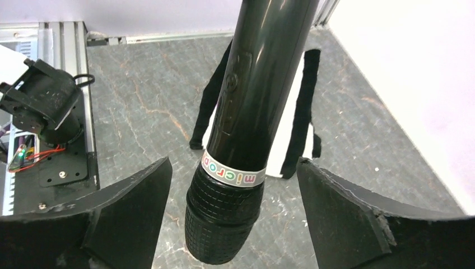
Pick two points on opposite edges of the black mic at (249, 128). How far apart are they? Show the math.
Physical size ≈ 3.1 cm
Edge pixels: (215, 118), (274, 135)
Size in pixels = √((274 - 215)² + (135 - 118)²) = 61 px
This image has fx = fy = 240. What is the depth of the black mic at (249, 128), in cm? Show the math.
Depth = focal length · physical size / size in pixels = 240 · 3.1 / 61 = 12.2 cm
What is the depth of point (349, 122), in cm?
59.4
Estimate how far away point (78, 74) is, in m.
0.51
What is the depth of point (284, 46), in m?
0.10
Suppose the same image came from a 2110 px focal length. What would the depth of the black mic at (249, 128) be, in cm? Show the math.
Depth = focal length · physical size / size in pixels = 2110 · 3.1 / 61 = 107.2 cm
